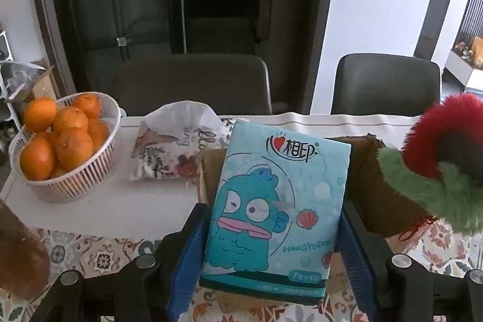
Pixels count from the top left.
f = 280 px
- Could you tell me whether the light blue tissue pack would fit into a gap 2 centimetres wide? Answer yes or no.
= No.
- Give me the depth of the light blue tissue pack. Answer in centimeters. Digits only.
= 10.4
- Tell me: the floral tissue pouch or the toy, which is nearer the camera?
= toy
